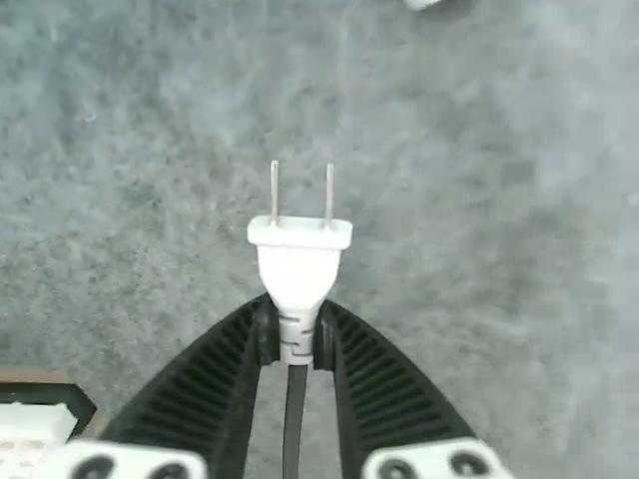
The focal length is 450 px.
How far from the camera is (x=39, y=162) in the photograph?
5.63 inches

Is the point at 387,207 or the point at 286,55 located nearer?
the point at 286,55

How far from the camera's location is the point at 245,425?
9.7 cm

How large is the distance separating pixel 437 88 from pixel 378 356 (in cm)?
9.3

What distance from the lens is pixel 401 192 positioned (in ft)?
0.527

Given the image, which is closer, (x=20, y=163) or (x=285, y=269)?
(x=285, y=269)

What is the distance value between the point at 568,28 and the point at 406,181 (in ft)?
0.236

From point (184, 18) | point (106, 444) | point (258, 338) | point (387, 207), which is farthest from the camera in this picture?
point (387, 207)

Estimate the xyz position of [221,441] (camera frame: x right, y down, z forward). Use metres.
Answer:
(-0.019, 0.036, 0.081)

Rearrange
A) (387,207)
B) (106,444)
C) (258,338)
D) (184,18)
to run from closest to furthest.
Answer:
(106,444) < (258,338) < (184,18) < (387,207)

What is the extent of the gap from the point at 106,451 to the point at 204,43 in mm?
114

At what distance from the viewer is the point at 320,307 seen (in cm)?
12.9

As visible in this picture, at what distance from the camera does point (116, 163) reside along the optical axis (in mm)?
146

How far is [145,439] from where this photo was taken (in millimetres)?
79

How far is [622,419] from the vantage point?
210mm

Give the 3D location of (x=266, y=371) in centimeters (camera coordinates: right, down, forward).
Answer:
(-2.5, 5.2, 17.8)

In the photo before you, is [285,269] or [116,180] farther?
[116,180]

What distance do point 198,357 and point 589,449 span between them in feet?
0.669

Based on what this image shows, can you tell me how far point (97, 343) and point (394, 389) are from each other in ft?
0.399

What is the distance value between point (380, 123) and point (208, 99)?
57mm

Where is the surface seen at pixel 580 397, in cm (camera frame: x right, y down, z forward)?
(11.3, 7.1, 20.2)

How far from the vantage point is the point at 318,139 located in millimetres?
151

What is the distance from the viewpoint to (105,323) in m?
0.164
